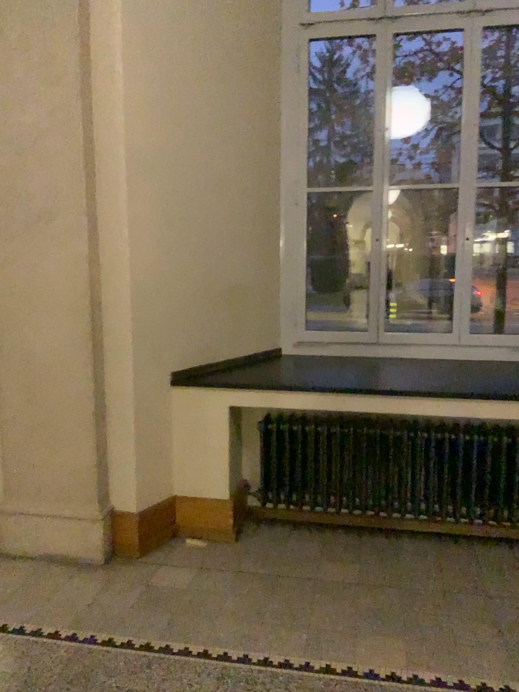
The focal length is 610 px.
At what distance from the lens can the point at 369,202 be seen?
405 centimetres

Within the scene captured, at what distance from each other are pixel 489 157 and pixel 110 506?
122 inches

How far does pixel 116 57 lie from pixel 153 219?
2.58 ft

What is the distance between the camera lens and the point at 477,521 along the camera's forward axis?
3.27m

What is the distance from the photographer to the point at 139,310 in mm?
3130

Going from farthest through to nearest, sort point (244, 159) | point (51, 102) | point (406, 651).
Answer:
point (244, 159) → point (51, 102) → point (406, 651)

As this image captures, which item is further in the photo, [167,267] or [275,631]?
[167,267]

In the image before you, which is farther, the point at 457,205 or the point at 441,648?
the point at 457,205

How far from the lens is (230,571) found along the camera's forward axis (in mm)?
3031

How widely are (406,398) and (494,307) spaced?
4.21 ft

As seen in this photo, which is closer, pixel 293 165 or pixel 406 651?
pixel 406 651

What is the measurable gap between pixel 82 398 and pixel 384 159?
96.4 inches

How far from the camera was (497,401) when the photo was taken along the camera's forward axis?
309 cm

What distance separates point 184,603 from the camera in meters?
2.75

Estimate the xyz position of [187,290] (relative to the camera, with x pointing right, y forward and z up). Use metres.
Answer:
(-0.41, 3.46, 0.32)

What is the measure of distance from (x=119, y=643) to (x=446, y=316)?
2781mm

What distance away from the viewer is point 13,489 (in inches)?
128

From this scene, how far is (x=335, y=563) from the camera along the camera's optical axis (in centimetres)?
312

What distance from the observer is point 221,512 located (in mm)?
3400

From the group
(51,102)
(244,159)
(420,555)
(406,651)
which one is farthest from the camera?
(244,159)

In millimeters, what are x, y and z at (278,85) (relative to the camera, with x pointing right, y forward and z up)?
(127, 4006, 1725)

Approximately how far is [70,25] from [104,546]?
258 centimetres

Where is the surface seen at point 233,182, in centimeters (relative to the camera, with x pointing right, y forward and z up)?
(-16, 372, 100)
